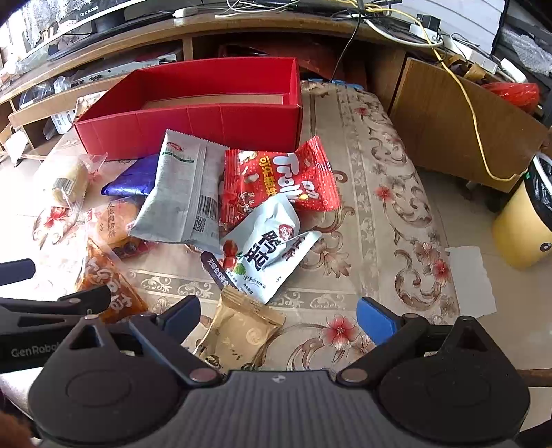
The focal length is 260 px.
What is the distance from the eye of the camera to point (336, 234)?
23.0 centimetres

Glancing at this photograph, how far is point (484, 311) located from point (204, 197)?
628mm

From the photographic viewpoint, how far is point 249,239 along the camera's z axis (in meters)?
0.202

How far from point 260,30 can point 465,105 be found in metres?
0.406

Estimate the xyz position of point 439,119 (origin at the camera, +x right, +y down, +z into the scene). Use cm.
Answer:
(31.8, -23.7, 39.3)

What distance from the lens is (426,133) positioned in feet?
1.404

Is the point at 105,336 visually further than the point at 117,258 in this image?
No

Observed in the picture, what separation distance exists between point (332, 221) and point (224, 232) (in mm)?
100

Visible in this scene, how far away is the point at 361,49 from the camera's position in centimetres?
49.7

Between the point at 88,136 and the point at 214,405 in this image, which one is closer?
the point at 214,405

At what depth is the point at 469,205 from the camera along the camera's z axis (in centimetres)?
62.0

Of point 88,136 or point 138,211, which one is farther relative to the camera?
point 88,136

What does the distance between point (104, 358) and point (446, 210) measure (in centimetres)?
75.9

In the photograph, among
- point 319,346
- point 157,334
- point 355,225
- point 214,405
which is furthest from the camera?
point 355,225

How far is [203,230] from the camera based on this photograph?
0.191 metres

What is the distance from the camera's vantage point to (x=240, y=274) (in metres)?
0.199

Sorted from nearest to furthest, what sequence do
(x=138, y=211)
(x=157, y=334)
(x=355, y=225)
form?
1. (x=157, y=334)
2. (x=138, y=211)
3. (x=355, y=225)

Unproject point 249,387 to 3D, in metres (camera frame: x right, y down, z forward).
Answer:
(-0.007, 0.034, 0.052)

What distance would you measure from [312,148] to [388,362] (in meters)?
0.209

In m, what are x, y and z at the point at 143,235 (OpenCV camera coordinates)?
(-0.097, -0.003, 0.166)

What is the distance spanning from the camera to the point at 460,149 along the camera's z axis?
1.417ft

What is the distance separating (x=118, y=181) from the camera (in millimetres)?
232

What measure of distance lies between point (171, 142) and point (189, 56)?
0.970 ft
